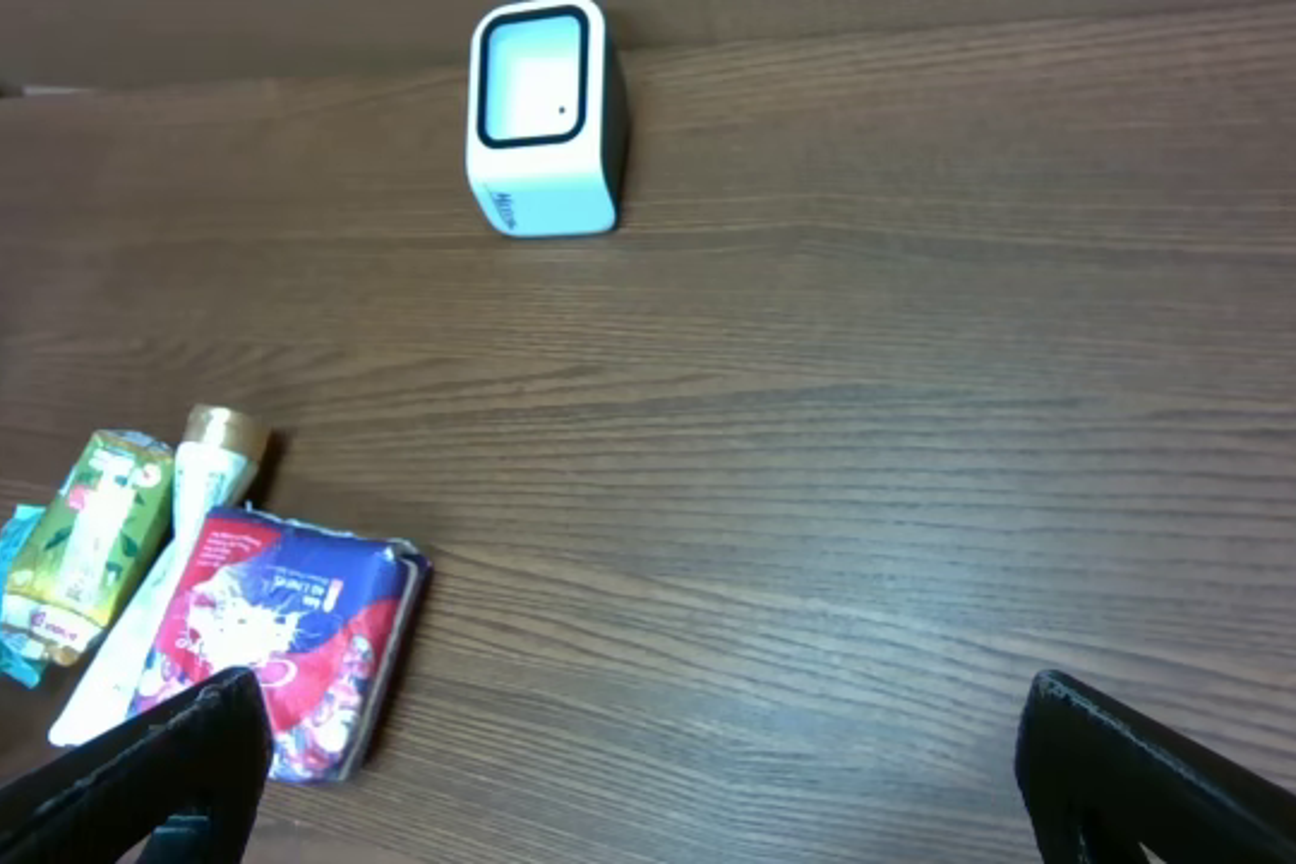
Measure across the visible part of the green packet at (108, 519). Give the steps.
True size ≈ 14.4 cm
Opposite edges: (23, 653), (158, 443)
Size in pixels = √((158 − 23)² + (653 − 443)²) = 250 px
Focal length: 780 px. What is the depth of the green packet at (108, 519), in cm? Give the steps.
Distance = focal length × true size ÷ size in pixels = 780 × 14.4 ÷ 250 = 44.9 cm
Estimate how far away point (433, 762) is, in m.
0.411
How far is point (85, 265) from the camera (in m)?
0.644
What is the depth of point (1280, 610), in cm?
33.5
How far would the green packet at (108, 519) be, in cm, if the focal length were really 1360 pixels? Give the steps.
Distance = focal length × true size ÷ size in pixels = 1360 × 14.4 ÷ 250 = 78.3 cm
